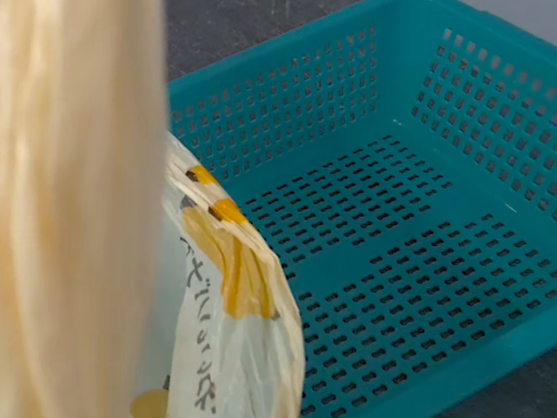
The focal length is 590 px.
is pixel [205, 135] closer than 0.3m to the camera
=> no
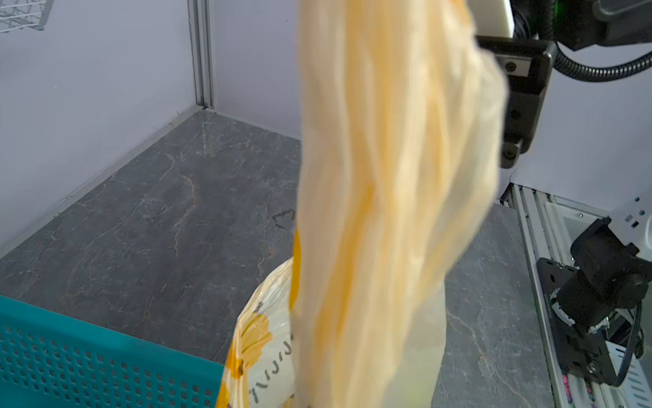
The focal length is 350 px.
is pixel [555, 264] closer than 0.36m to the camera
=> no
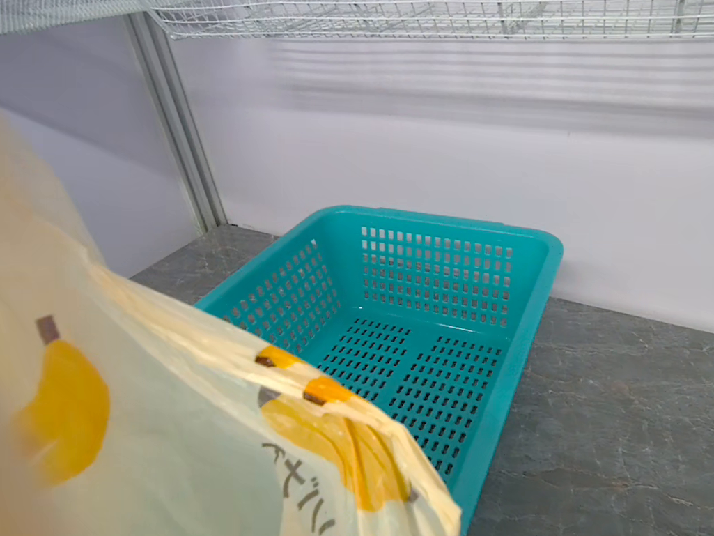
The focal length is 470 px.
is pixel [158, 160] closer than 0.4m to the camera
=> no
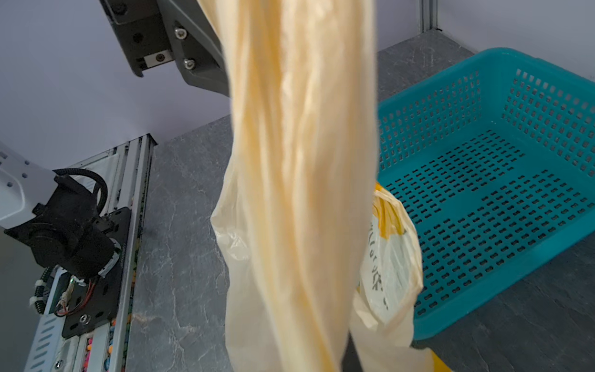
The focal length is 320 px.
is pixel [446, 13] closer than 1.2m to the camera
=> yes
